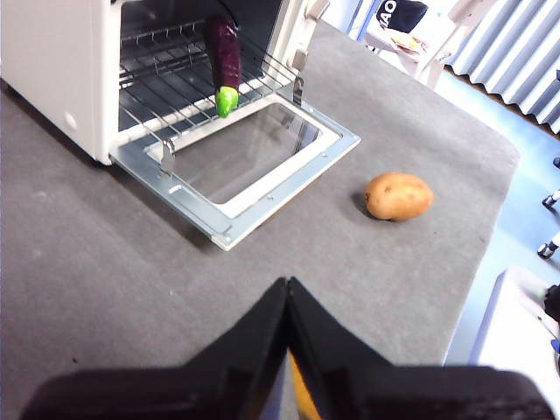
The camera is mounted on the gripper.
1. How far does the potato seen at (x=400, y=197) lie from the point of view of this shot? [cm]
about 50 cm
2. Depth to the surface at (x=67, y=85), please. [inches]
about 14 in
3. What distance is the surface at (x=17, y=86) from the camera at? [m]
about 0.42 m
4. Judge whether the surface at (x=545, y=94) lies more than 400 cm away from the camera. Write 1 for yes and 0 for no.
0
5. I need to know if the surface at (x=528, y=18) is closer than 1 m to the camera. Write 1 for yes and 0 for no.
0
